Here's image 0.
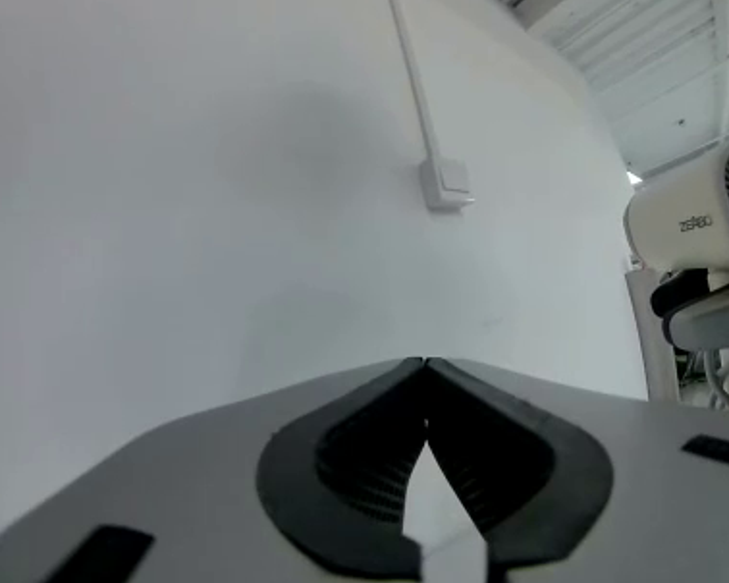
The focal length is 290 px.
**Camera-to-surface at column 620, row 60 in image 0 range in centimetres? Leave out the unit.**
107.2

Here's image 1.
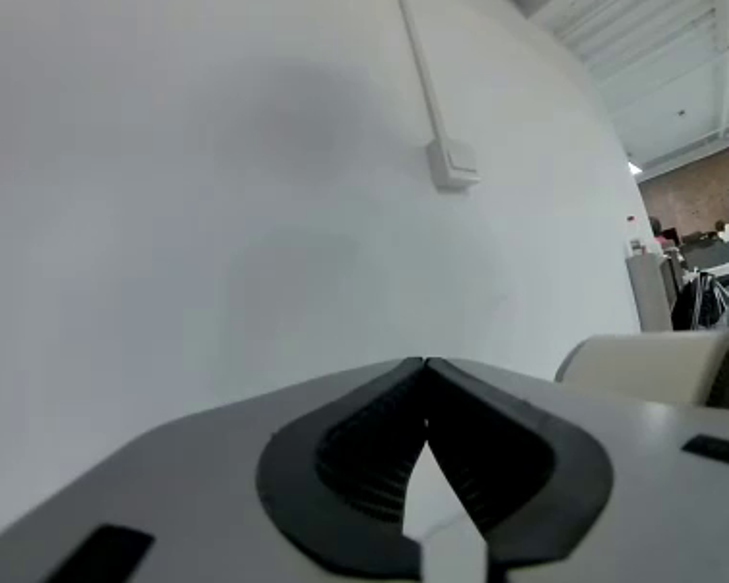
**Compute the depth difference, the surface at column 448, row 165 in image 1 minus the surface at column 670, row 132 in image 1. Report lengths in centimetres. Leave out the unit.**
-136.2

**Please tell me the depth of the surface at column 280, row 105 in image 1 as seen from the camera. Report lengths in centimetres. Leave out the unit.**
36.0

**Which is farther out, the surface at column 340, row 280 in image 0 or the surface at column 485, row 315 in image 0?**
surface at column 485, row 315 in image 0

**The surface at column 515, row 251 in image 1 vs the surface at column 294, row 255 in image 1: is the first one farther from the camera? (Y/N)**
Y

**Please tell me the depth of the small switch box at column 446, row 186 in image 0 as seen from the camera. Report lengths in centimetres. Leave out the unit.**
44.2

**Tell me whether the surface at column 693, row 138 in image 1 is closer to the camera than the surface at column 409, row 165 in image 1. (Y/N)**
N

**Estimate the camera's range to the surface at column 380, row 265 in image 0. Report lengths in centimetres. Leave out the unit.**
41.3

